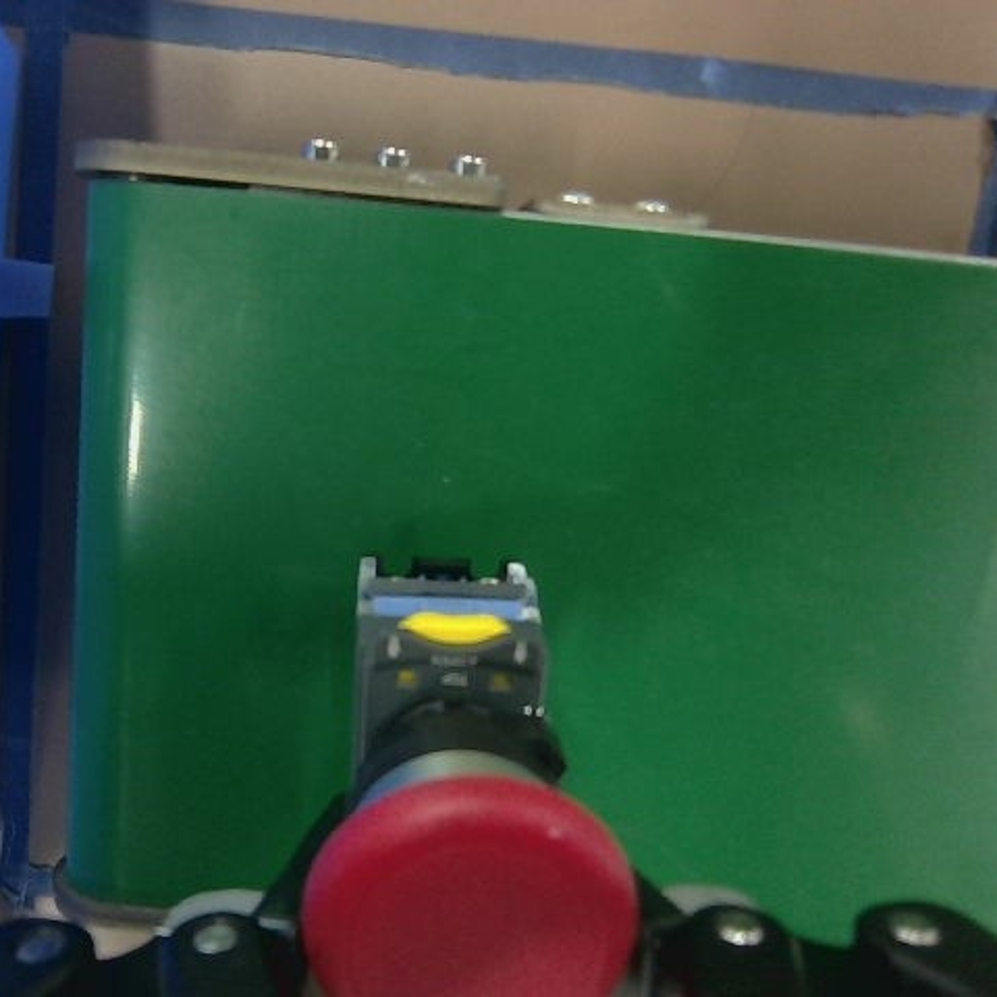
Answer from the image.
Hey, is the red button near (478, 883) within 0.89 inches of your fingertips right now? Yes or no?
No
